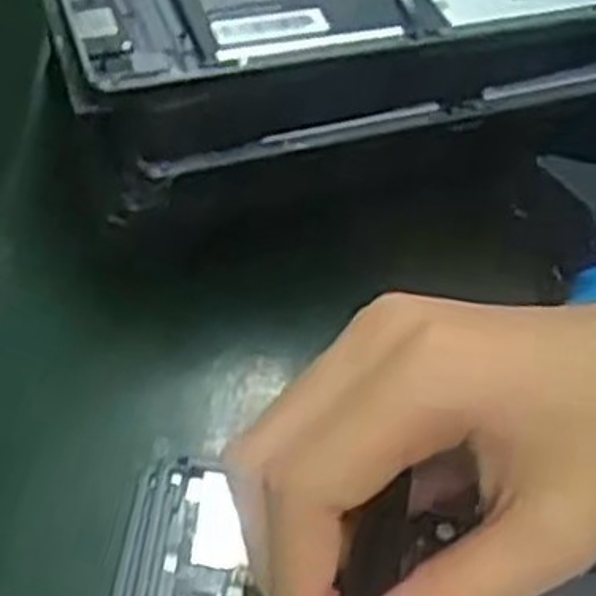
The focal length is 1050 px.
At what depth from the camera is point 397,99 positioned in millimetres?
404

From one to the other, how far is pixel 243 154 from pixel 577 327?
6.14 inches

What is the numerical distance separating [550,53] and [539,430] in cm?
21.8

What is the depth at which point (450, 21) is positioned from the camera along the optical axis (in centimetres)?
40.6

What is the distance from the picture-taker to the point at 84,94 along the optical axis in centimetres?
36.2

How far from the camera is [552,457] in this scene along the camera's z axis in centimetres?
24.3

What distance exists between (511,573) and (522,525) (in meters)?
0.011

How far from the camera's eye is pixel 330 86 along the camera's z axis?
1.280ft

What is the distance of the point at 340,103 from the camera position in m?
0.397

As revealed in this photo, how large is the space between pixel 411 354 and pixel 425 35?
0.638ft

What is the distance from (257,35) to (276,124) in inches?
1.37

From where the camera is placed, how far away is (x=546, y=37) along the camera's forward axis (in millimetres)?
411

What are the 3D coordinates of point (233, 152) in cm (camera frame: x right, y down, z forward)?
(-2.4, -5.3, 38.3)

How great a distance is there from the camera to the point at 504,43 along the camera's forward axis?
404 millimetres

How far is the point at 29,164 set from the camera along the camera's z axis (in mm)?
416

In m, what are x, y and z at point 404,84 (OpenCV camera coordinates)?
(0.041, -0.082, 0.402)

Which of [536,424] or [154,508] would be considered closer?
[536,424]

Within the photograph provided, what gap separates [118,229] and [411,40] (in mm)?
133

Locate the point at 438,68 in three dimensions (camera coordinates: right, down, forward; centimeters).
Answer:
(5.3, -8.7, 40.1)
